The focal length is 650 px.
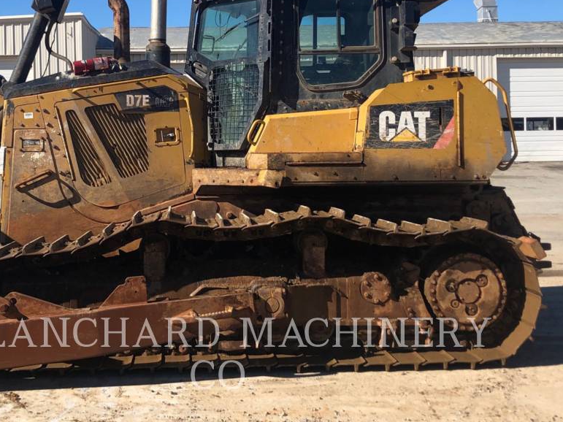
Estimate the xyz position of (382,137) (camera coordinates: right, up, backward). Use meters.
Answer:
(0.69, 0.52, -4.61)

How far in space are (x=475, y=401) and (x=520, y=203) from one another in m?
11.6

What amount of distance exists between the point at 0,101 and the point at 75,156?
0.84 metres

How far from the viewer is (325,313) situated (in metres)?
4.67

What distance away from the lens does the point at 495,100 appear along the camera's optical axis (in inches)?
183

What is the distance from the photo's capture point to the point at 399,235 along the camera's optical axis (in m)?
4.48

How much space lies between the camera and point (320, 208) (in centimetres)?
480

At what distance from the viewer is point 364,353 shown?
15.9 feet

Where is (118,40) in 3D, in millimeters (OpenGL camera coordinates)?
(-1408, 1477, -5415)

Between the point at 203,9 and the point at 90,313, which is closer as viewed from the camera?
the point at 90,313

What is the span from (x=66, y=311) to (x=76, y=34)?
17257mm

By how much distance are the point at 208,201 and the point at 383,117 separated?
4.49ft

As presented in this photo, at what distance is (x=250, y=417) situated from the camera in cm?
397

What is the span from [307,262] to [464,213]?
51.5 inches

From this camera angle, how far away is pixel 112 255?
444 cm

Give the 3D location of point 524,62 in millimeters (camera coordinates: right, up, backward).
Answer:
(8848, 5508, -24690)

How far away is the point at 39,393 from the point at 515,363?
335cm

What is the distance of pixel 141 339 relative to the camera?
14.0ft

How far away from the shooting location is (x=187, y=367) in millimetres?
4694
